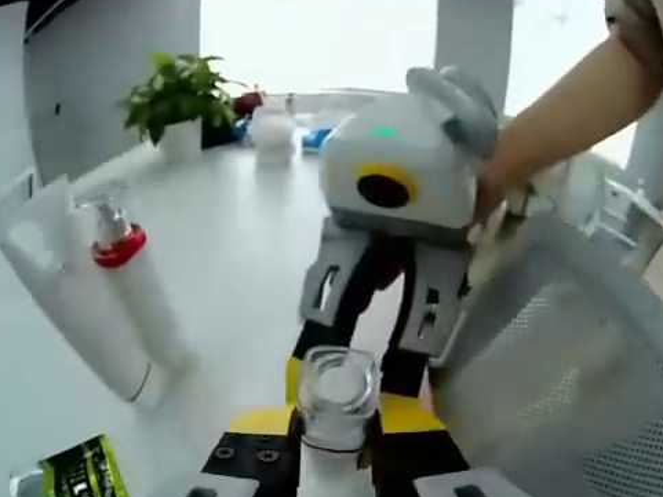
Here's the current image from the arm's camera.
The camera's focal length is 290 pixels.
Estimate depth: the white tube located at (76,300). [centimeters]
11.6 cm.

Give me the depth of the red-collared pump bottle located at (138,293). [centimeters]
16.7 cm.

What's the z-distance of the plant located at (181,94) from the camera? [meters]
0.684 m.

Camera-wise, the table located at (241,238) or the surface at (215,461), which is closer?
The surface at (215,461).

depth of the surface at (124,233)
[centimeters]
15.9 cm.

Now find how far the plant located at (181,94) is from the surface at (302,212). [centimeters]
59.2 cm.

